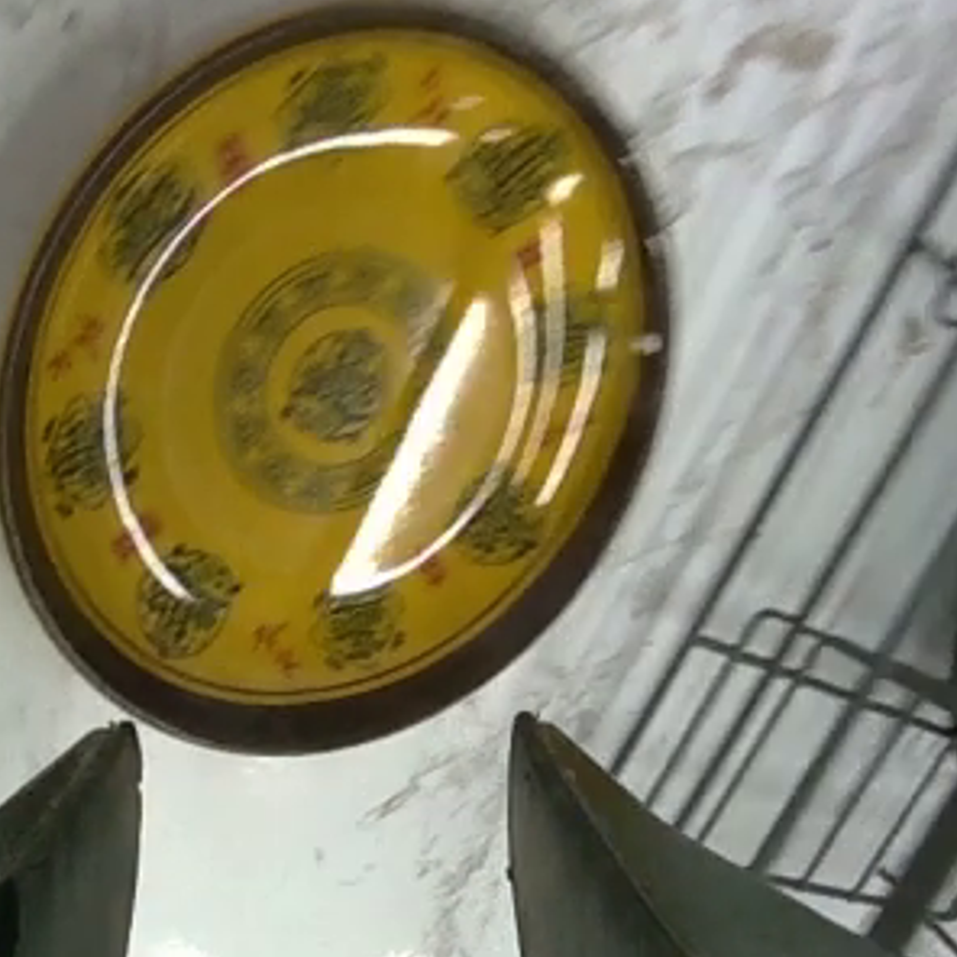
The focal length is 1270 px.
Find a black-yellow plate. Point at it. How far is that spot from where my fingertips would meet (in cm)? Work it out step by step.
Where the fingertips would meet: at (321, 752), depth ~ 14.9 cm
Black-yellow plate: at (341, 328), depth ~ 25.3 cm
Ahead = object depth - fingertip depth = 25.3 - 14.9 = 10.4 cm
Right of the fingertips ~ 0.3 cm
Down from the fingertips ~ -7.2 cm
Total distance = sqrt(ahead**2 + right**2 + down**2) = sqrt(10.4**2 + 0.3**2 + (-7.2)**2) = 12.7 cm
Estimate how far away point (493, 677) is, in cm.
29.4
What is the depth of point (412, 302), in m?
0.259
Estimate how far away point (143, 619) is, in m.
0.254
